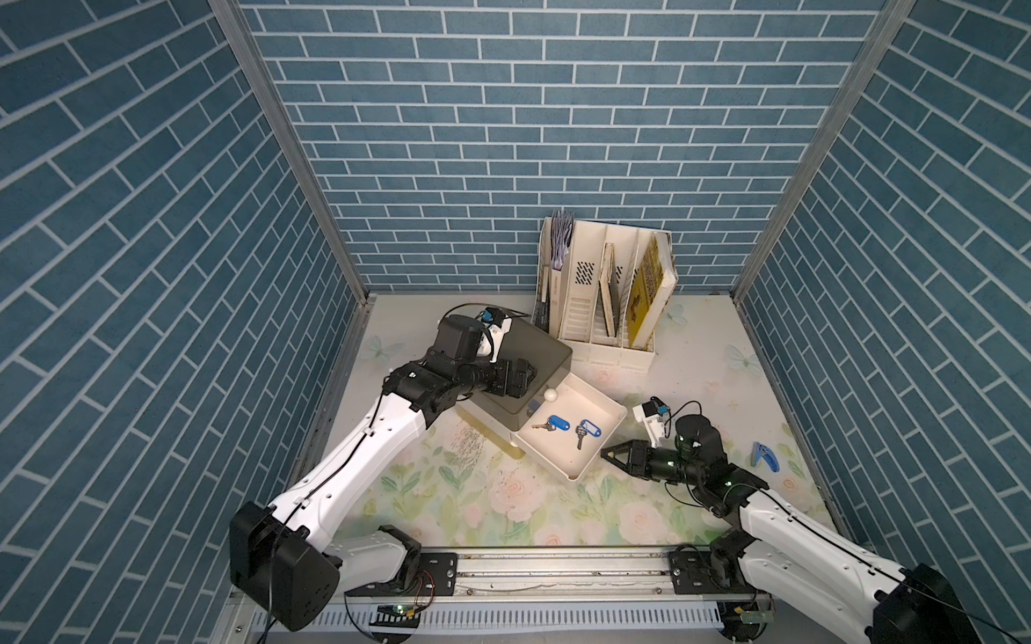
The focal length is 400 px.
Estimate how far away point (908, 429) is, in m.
0.704
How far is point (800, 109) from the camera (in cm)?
85.9
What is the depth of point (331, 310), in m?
1.101
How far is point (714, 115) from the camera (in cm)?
86.3
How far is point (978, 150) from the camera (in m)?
0.591
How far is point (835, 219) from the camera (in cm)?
87.8
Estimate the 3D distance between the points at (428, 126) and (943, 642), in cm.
113.6
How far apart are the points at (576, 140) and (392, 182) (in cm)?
46.6
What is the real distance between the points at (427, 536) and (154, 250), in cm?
67.3
